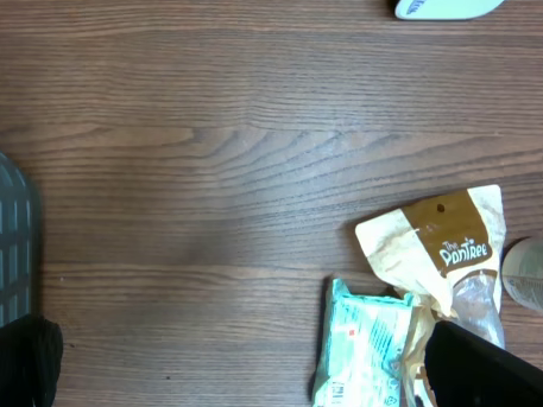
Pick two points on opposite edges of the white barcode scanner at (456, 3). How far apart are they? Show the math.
Real size ≈ 8.4 cm
Edge pixels: (397, 3), (499, 3)
Size in the image = 499 − 397 = 102 px
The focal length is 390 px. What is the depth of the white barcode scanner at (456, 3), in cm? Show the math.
Depth = focal length × real size / size in the image = 390 × 8.4 / 102 = 32.1 cm
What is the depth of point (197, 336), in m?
0.350
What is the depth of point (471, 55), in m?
0.351
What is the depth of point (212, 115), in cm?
34.5
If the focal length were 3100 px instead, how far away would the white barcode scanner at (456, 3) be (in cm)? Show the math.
Depth = focal length × real size / size in the image = 3100 × 8.4 / 102 = 255.3 cm
